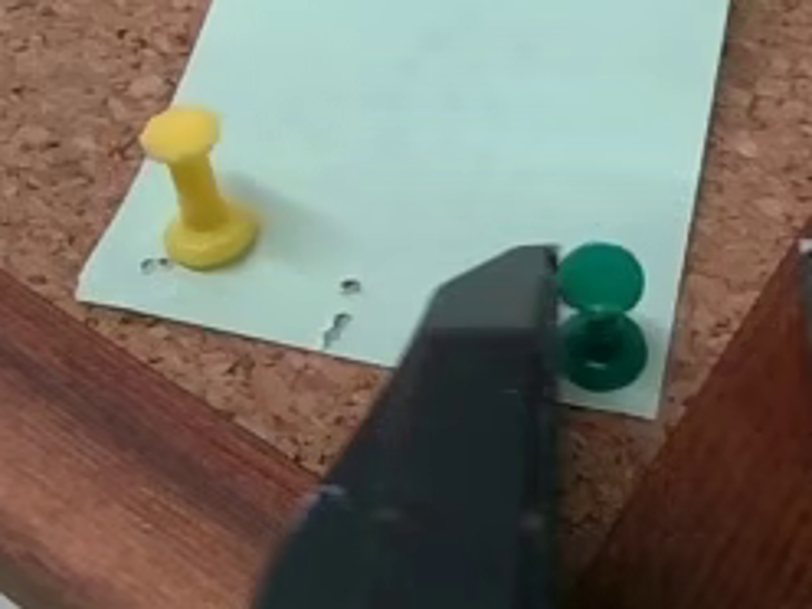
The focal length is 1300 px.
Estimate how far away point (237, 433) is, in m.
0.099
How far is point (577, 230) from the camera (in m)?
0.114
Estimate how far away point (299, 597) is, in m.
0.065
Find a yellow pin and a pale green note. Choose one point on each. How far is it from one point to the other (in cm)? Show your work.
Yellow pin: at (211, 234), depth: about 11.0 cm
Pale green note: at (456, 54), depth: about 12.7 cm
Difference in the image plane: about 2.6 cm
Depth difference = 12.7 - 11.0 = 1.7 cm
Total distance = sqrt(difference in the image plane^2 + depth difference^2) = sqrt(2.6^2 + 1.7^2) = 3.1 cm
